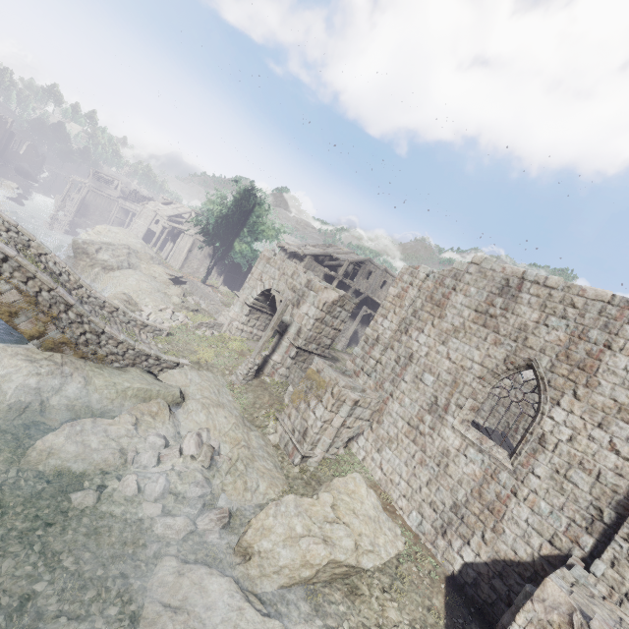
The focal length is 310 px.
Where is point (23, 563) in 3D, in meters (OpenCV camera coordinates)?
(-5.94, 5.08, 6.41)

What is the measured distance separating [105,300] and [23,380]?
6.23 meters

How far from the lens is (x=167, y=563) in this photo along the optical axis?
724 centimetres

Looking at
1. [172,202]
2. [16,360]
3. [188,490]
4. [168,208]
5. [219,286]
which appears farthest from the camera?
[172,202]

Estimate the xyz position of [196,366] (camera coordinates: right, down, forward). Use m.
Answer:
(-6.14, 2.67, 16.30)

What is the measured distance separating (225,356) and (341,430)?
8.44 meters

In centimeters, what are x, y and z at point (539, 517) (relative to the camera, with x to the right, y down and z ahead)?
(623, 563, 872)

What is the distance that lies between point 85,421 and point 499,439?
649 inches

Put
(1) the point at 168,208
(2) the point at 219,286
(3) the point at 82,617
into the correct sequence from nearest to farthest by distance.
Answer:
(3) the point at 82,617, (2) the point at 219,286, (1) the point at 168,208

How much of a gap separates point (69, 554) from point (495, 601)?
35.6ft

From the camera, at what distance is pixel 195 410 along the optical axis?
41.2 ft

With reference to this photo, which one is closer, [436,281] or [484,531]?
[484,531]

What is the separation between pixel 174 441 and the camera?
10.9 metres

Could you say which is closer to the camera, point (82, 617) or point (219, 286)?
point (82, 617)

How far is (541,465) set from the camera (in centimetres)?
908

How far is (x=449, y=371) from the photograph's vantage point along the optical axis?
11.8 metres

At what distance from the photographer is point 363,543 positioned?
8062mm

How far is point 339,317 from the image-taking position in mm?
18172

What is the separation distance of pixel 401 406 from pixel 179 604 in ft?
29.7

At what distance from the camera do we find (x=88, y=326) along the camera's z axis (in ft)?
39.4

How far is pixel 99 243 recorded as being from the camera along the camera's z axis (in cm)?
2653

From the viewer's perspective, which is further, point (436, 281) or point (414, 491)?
point (436, 281)

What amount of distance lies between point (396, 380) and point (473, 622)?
7262mm
